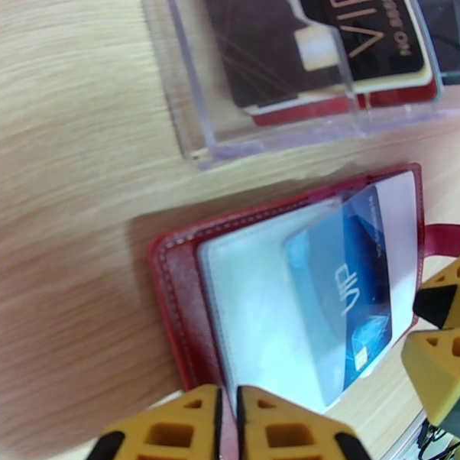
Sideways direction for the blue VIP credit card to reach alignment with the gripper, in image terms: left.
The sideways direction that takes the gripper away from the red wallet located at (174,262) is right.
